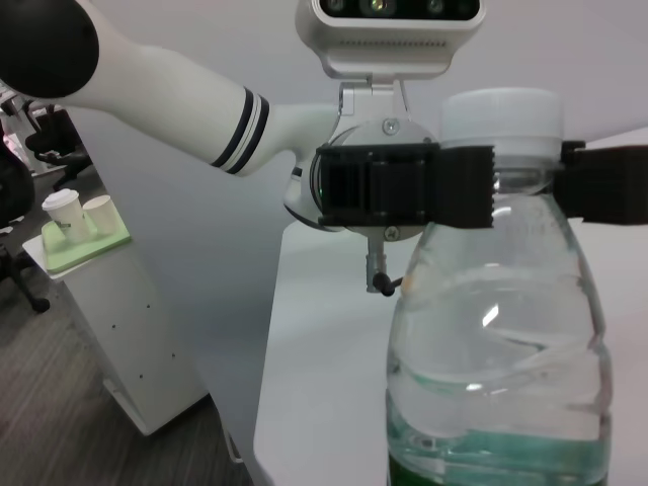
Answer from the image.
Input: If you stretched a string from the spot at 119,78 straight to the spot at 147,298, how long would it be? I need it in millimeters.
Output: 1272 millimeters
Input: If you stretched a string from the spot at 203,173 straight to the spot at 297,421, how long would it be? I need it in millimeters.
Output: 419 millimeters
Input: If you stretched a string from the spot at 148,78 straight to the spot at 164,106, how long would it be? I need it in millimeters.
Output: 20 millimeters
Input: Report the depth value at the spot at 203,173. I need it in millimeters.
Output: 803 millimeters
Input: Which is nearer to us in this shot, the spot at 164,106 or the spot at 297,421?
Output: the spot at 164,106
Input: Measure how much further back the spot at 147,298 is relative to the spot at 119,78. I need it in millimeters.
Output: 1201 millimeters
